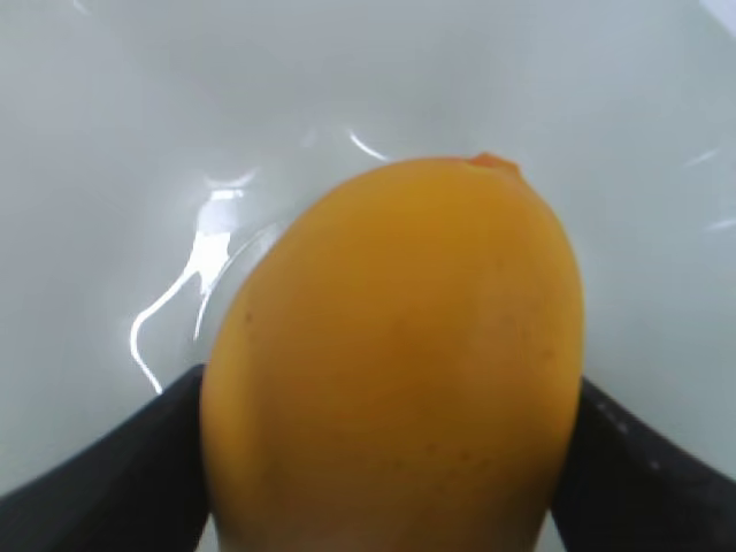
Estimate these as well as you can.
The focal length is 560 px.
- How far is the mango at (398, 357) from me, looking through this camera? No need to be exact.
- 8 cm.
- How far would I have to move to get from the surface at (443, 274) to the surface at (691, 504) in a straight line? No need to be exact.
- 4 cm.
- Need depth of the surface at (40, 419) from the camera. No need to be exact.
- 14 cm.
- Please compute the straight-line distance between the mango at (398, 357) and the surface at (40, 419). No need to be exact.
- 10 cm.
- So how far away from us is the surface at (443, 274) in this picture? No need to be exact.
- 8 cm.
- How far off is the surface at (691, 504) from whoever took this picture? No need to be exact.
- 7 cm.
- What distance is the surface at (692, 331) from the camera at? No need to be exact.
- 17 cm.
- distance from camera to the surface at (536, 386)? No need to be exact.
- 8 cm.
